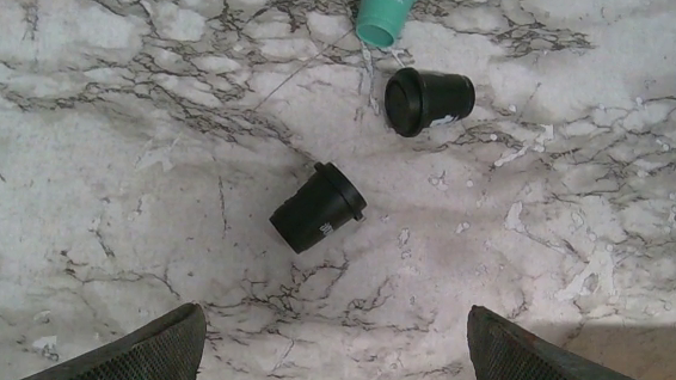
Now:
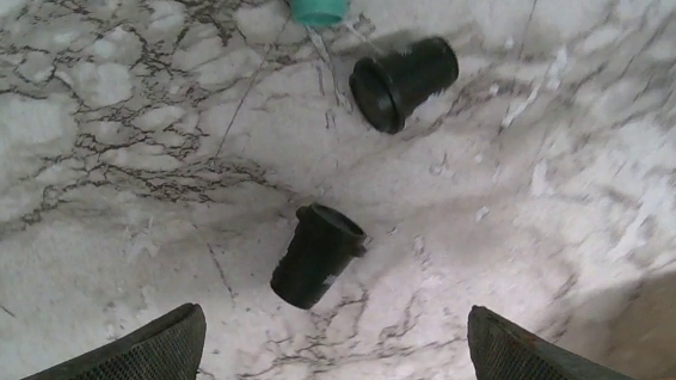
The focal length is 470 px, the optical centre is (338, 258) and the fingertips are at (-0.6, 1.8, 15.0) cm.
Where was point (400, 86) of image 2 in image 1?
[430, 96]
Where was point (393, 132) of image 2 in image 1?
[410, 134]
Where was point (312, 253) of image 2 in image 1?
[319, 197]
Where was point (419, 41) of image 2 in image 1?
[450, 74]
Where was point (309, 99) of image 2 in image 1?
[347, 94]
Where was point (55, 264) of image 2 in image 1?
[68, 148]
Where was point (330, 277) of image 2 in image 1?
[327, 226]
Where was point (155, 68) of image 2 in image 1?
[228, 27]
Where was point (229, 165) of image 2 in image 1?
[263, 120]
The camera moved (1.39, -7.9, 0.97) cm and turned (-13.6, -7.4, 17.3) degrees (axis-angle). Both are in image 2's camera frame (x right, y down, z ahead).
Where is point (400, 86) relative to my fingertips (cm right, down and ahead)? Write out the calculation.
Match in image 1: (430, 96)
Lens distortion: small
Without the rotation = (430, 96) rotated by (13.6, 7.4, -17.3) degrees = (431, -83)
Shift in y = -83 - 86 = -169 px
Pixels from centre = -83 - 258 = -341 px
Depth = (focal length * move down - pixels from centre * move ahead) / shift = (470 * (-7.9) - (-341) * 0.97) / (-169) = (-3713 - (-330.77)) / (-169) = -3382.23 / (-169) = 20.0 cm
Right of the camera = (x - centre x) * depth / focal length = (400 - 338) * 20.0 / 470 = 2.6 cm
Down from the camera = (y - centre y) * depth / focal length = (86 - 258) * 20.0 / 470 = -7.3 cm
Offset = (right, down, depth) - fingertips = (2.6, -7.3, 20.0) - (-0.6, 1.8, 15.0) = (3.2, -9.1, 5.0) cm
Between the fingers? no
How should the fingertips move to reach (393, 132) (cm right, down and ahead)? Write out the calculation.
Match in image 1: (410, 134)
Lens distortion: small
Without the rotation = (410, 134) rotated by (13.6, 7.4, -17.3) degrees = (420, -28)
Shift in y = -28 - 132 = -160 px
Pixels from centre = -28 - 258 = -286 px
Depth = (focal length * move down - pixels from centre * move ahead) / shift = (470 * (-7.9) - (-286) * 0.97) / (-160) = (-3713 - (-277.42)) / (-160) = -3435.58 / (-160) = 21.5 cm
Right of the camera = (x - centre x) * depth / focal length = (393 - 338) * 21.5 / 470 = 2.5 cm
Down from the camera = (y - centre y) * depth / focal length = (132 - 258) * 21.5 / 470 = -5.8 cm
Offset = (right, down, depth) - fingertips = (2.5, -5.8, 21.5) - (-0.6, 1.8, 15.0) = (3.1, -7.6, 6.5) cm
Between the fingers? no
